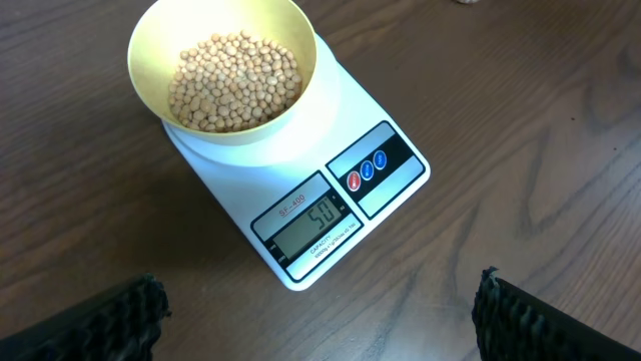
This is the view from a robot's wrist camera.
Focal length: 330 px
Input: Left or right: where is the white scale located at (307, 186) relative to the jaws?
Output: left
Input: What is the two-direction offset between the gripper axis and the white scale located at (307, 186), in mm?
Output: left by 12 mm; down by 41 mm
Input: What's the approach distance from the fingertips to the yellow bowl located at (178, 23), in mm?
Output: approximately 183 mm
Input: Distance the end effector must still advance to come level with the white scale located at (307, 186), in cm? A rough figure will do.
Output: approximately 15 cm
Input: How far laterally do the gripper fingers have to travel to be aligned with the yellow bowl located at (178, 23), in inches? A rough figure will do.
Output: left by 4 in
